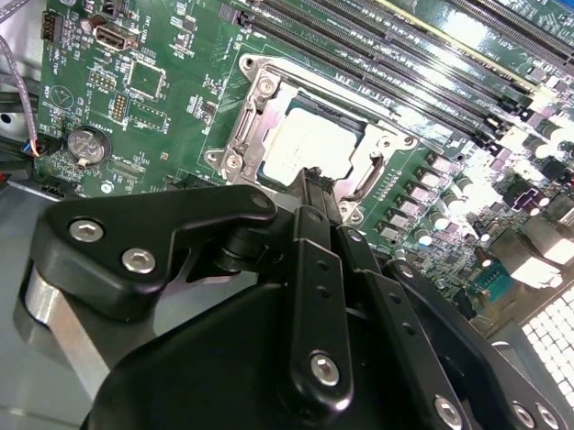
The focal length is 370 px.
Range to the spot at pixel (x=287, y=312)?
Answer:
7.9 centimeters
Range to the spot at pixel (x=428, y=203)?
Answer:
22.0 centimeters
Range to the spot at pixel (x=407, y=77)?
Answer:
17.8 centimeters
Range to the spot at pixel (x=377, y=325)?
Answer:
8.8 centimeters
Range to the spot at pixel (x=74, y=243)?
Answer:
7.0 centimeters
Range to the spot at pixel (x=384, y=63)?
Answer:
17.5 centimeters
